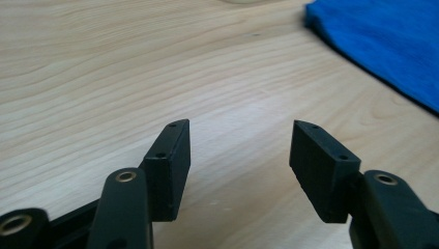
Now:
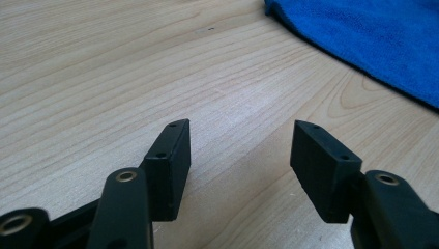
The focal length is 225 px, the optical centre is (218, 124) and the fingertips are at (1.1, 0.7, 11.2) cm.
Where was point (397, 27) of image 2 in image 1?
[426, 49]
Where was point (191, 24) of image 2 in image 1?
[237, 29]
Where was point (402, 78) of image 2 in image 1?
[428, 95]
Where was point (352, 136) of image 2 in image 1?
[382, 144]
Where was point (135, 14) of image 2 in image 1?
[188, 14]
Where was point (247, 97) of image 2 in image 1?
[288, 98]
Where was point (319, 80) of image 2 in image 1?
[353, 90]
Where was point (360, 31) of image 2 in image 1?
[392, 50]
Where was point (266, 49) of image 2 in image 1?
[305, 58]
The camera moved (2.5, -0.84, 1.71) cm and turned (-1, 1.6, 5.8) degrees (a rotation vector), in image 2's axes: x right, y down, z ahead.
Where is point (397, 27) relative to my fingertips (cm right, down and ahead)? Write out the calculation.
Match in image 1: (426, 49)
Lens distortion: small, but the point shifts too little to triangulate reliably
Depth by eye ≈ 21.2 cm
Right of the camera = (x - centre x) * depth / focal length = (397 - 218) * 21.2 / 225 = 16.9 cm
Down from the camera = (y - centre y) * depth / focal length = (27 - 124) * 21.2 / 225 = -9.1 cm
Offset = (right, down, depth) - fingertips = (16.9, -9.1, 21.2) - (1.1, 0.7, 11.2) = (15.8, -9.8, 10.0) cm
Between the fingers? no
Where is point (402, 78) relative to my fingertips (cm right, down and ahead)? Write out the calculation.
Match in image 1: (428, 95)
Lens distortion: small, but the point shifts too little to triangulate reliably
Depth by eye ≈ 17.2 cm
Right of the camera = (x - centre x) * depth / focal length = (402 - 218) * 17.2 / 225 = 14.1 cm
Down from the camera = (y - centre y) * depth / focal length = (78 - 124) * 17.2 / 225 = -3.5 cm
Offset = (right, down, depth) - fingertips = (14.1, -3.5, 17.2) - (1.1, 0.7, 11.2) = (13.0, -4.2, 6.0) cm
Between the fingers? no
